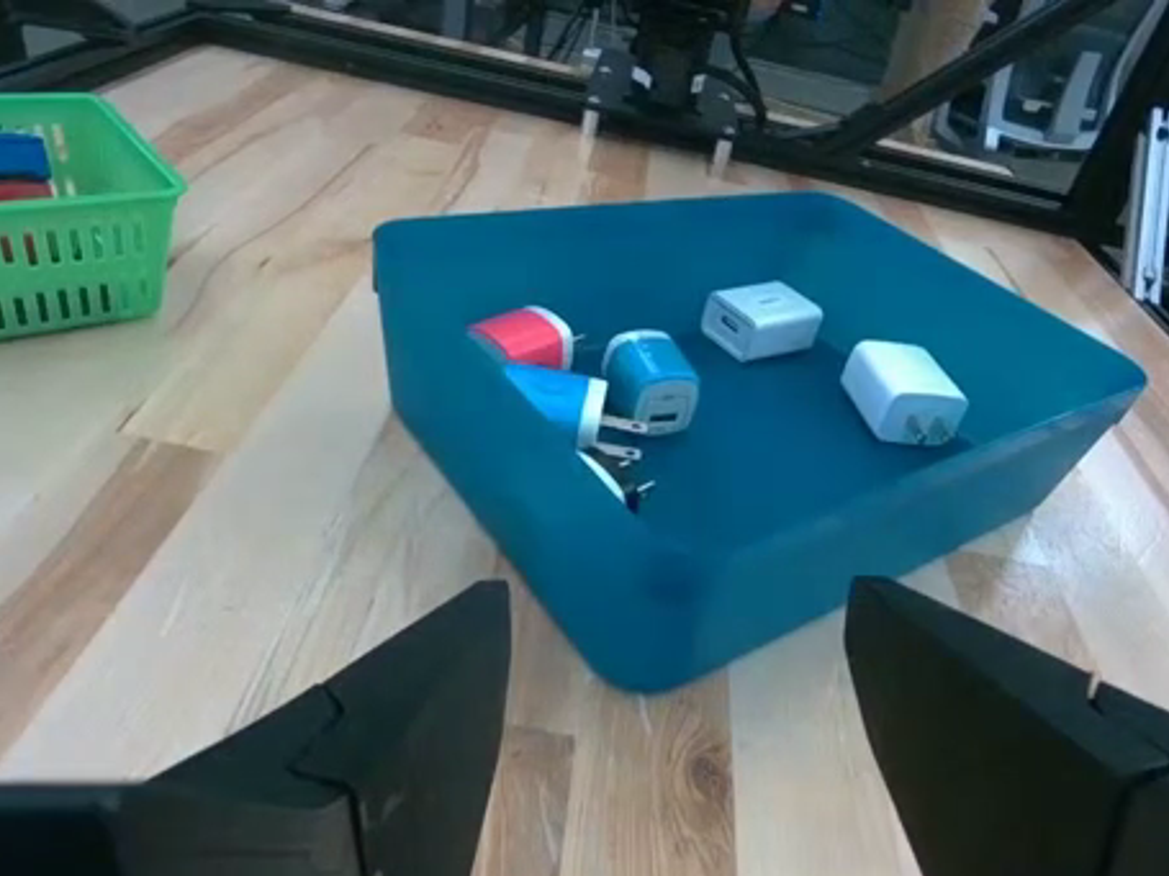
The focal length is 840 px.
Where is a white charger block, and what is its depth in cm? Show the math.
Pixel: (903, 389)
Opposite edges: (847, 389), (965, 398)
Apparent span = sqrt((965 - 847)^2 + (398 - 389)^2) = 118 px
Real span ≈ 5.1 cm
Depth = focal length * real span / apparent span = 840 * 5.1 / 118 = 36.3 cm
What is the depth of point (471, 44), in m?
0.747
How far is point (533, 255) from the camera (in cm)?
34.0
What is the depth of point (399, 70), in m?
0.664
